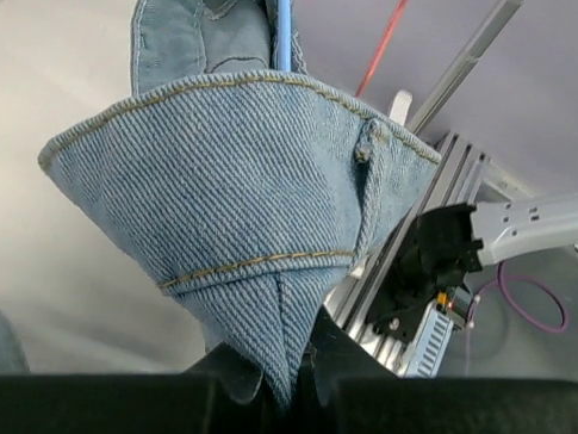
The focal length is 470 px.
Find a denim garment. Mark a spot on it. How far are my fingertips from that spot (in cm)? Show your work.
Where the fingertips would meet: at (293, 292), depth ~ 14.9 cm
Denim garment: at (243, 179), depth ~ 8.7 cm
Ahead = object depth - fingertip depth = 8.7 - 14.9 = -6.2 cm
Right of the fingertips ~ -0.9 cm
Down from the fingertips ~ -2.9 cm
Total distance = sqrt(ahead**2 + right**2 + down**2) = sqrt((-6.2)**2 + (-0.9)**2 + (-2.9)**2) = 6.9 cm
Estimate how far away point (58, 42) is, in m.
0.658
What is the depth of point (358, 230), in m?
0.102
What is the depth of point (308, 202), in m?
0.091
